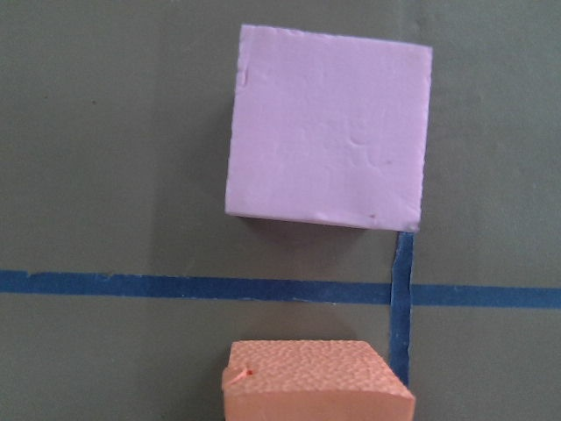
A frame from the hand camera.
Find the distance between the surface at (x=168, y=136) and the camera. (in m) Answer in JSON. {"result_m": 0.183}
Find the distance between the surface at (x=427, y=256) and the camera. (in m) Answer in JSON. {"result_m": 0.189}
Find the distance between the surface at (x=366, y=388) and the camera. (in m) Answer in JSON. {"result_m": 0.126}
Find the distance between the surface at (x=193, y=31) and the camera. (in m) Answer in JSON. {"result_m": 0.185}
